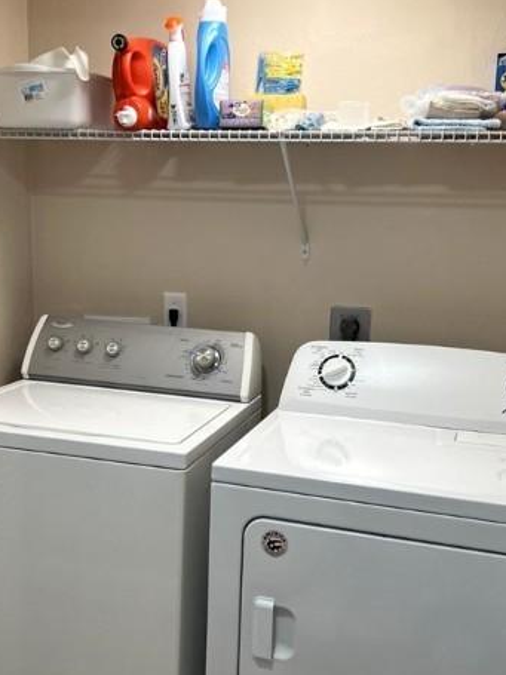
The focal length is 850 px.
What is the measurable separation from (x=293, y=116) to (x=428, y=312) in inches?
25.9

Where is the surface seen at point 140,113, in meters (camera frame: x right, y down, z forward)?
(-0.29, -0.58, 2.23)

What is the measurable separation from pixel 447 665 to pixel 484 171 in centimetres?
126

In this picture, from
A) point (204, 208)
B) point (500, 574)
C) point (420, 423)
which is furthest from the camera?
point (204, 208)

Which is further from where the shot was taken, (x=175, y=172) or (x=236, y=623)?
(x=175, y=172)

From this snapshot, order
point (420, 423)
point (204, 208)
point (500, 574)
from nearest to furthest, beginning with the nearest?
point (500, 574) < point (420, 423) < point (204, 208)

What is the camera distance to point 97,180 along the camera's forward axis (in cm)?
259

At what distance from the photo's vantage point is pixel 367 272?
7.88 ft

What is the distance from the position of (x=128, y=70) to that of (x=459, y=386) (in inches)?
46.2

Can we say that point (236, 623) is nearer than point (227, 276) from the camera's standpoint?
Yes

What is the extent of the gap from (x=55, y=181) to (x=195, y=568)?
132 cm

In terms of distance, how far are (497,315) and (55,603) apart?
1.36 m

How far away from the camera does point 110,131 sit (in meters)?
2.25

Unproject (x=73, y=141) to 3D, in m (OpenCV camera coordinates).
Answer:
(-0.54, -0.59, 2.59)

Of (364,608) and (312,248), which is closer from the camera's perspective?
(364,608)

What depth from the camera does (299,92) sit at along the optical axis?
7.24ft

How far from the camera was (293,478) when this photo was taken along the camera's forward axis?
5.63ft

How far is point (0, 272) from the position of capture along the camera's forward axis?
2.50 m

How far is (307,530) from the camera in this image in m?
1.71

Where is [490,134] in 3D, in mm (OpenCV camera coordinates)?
(538, -460, 1971)

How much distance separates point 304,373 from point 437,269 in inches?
18.4

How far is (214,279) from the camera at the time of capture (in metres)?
2.53

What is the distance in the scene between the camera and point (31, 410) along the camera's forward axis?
6.97 ft
